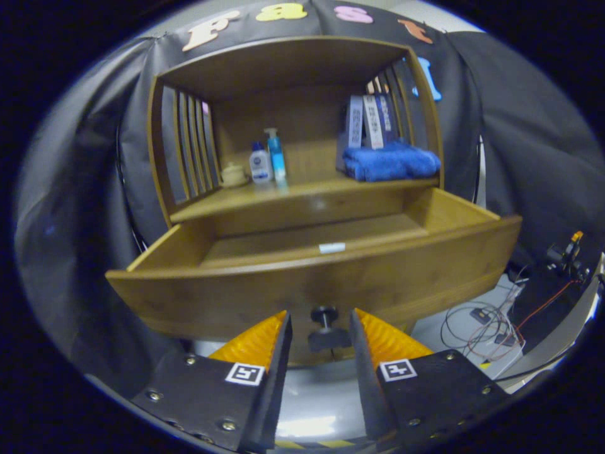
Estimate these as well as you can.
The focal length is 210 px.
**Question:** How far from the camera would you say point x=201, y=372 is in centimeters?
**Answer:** 5.3 centimetres.

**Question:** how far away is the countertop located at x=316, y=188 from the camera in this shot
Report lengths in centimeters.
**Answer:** The camera is 35.8 centimetres from the countertop located at x=316, y=188.

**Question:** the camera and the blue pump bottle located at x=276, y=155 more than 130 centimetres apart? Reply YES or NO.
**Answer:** NO

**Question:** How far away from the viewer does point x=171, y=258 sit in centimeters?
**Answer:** Maybe 29.5 centimetres.

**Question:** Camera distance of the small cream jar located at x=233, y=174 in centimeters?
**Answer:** Looks like 57.0 centimetres.

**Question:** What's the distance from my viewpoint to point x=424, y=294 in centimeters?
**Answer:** 18.2 centimetres, roughly.

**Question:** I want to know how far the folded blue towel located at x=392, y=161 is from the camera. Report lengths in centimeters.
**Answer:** Estimated at 31.8 centimetres.

